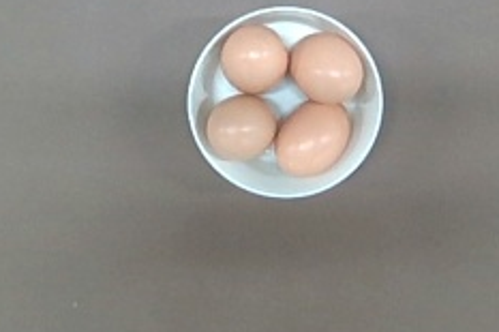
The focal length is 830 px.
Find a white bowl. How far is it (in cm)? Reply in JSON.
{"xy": [255, 174], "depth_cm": 52.7}
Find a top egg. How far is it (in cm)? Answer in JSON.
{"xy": [251, 54], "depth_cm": 49.8}
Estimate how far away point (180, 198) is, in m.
0.568
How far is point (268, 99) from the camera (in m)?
0.534
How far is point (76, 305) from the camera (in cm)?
58.0
